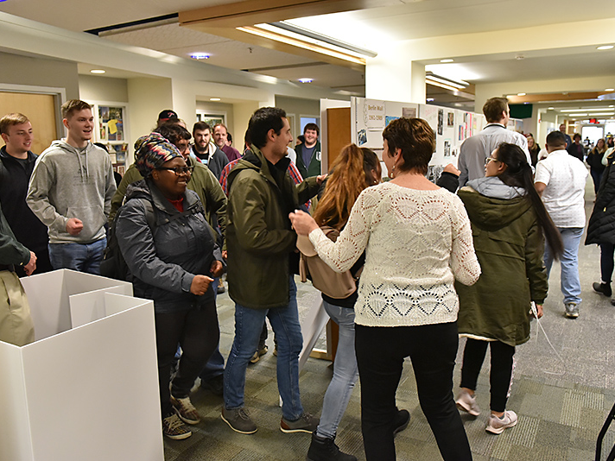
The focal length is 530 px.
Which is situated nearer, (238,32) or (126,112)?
(238,32)

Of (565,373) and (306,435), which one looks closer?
(306,435)

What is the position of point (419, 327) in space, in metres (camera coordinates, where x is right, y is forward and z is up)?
(0.36, 1.71, -0.32)

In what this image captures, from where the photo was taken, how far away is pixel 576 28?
609 centimetres

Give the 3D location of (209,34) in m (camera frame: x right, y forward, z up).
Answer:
(-1.02, 5.45, 2.04)

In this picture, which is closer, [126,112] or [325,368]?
[325,368]

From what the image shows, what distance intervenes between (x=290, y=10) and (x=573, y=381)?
328cm

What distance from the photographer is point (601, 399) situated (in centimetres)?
293

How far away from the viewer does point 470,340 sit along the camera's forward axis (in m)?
2.64

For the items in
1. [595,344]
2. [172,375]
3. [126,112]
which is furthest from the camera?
[126,112]

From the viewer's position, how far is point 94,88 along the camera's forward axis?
794 cm

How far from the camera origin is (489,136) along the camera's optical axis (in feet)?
14.1

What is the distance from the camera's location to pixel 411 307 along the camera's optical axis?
1.69 meters

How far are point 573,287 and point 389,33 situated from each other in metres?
3.79

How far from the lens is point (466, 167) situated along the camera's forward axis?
15.0 feet

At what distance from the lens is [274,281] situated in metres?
2.38

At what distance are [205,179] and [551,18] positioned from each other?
4753 millimetres

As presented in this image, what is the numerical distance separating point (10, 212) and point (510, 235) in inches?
114

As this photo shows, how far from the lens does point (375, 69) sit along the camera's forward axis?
731cm

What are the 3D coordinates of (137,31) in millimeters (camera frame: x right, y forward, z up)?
(-1760, 5428, 2064)

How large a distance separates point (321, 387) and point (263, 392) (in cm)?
34

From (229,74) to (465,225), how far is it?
8.55 metres

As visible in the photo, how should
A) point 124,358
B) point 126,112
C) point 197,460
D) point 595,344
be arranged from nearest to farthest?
point 124,358 → point 197,460 → point 595,344 → point 126,112
